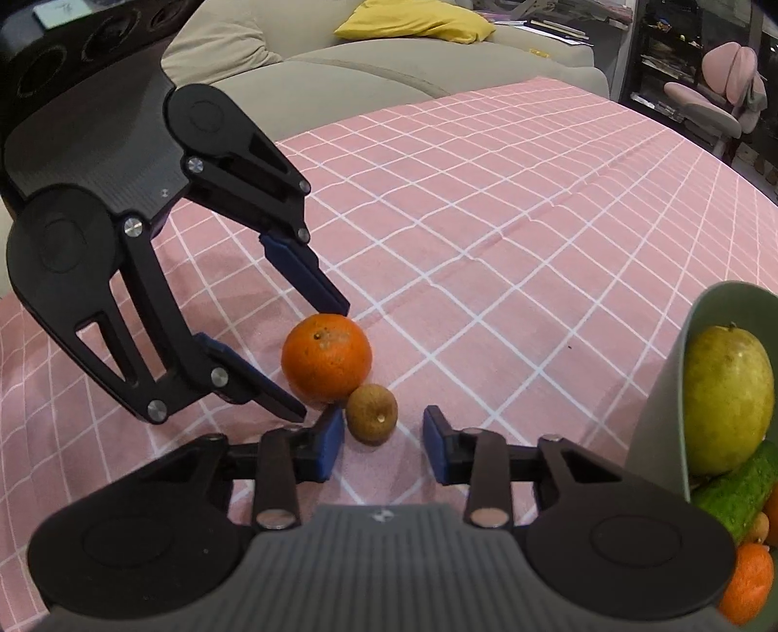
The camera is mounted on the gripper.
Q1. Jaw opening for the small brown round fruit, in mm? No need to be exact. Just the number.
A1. 25

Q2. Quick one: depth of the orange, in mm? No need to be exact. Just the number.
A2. 157

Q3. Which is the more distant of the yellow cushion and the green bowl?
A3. yellow cushion

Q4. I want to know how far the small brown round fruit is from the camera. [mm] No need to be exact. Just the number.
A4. 155

